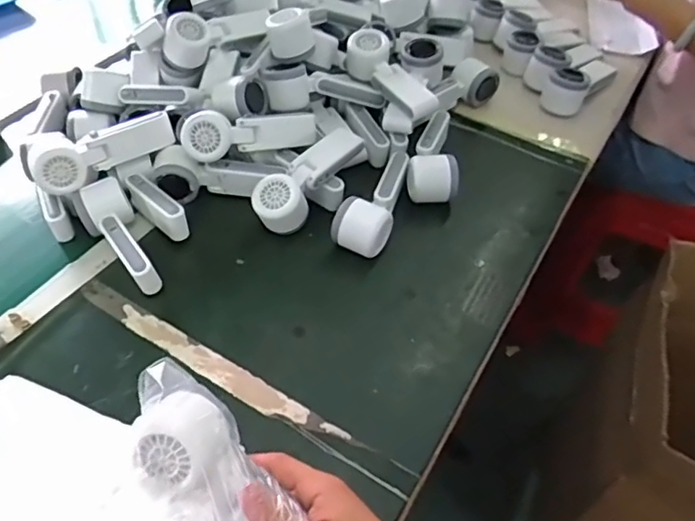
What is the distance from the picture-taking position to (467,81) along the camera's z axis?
862 millimetres

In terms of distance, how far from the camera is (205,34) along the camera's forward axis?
74.8 centimetres

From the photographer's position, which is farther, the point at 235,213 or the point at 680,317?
the point at 680,317

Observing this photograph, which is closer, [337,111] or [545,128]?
[337,111]

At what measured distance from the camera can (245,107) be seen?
71.2 centimetres

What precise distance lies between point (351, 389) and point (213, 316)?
0.17 meters

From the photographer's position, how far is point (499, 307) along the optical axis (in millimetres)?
632

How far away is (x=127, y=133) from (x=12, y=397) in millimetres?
332

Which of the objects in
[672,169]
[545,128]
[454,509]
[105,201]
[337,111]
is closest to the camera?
[105,201]

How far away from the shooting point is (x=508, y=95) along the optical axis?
2.999 ft

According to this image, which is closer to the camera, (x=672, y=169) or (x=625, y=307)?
(x=672, y=169)

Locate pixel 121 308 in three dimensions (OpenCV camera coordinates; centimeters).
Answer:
(-24.0, 5.1, 60.2)

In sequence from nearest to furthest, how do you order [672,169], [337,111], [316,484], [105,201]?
[316,484]
[105,201]
[337,111]
[672,169]

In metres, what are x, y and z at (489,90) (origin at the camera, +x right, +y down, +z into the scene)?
(0.210, -0.254, 0.869)

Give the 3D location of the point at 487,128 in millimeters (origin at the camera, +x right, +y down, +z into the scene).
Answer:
(207, -197, 869)

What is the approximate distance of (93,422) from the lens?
476mm

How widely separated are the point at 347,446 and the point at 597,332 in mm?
958

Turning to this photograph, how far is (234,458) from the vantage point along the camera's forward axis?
1.230 feet

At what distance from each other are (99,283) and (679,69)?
0.89m

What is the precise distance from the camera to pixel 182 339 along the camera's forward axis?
58.7cm

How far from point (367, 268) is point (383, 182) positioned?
0.11 meters

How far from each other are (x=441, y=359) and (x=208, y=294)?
25.9 cm

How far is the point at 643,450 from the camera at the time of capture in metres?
0.74
